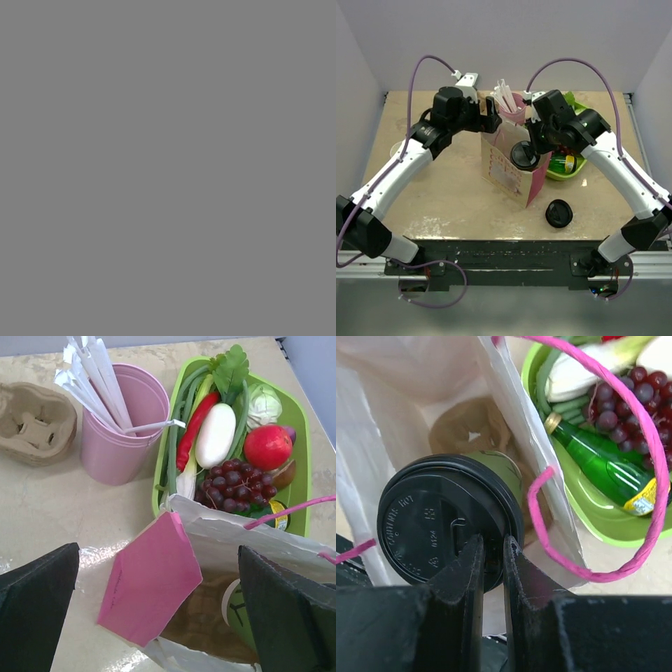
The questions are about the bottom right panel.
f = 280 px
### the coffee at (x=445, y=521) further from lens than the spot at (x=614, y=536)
nope

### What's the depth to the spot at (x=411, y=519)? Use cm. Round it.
15 centimeters or so.

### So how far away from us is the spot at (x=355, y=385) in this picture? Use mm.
I'd say 229 millimeters.

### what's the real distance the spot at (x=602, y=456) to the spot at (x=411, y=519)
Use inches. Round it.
They're about 11 inches apart.

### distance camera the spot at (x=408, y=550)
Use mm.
156 millimeters from the camera.

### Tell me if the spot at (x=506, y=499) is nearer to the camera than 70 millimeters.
nope

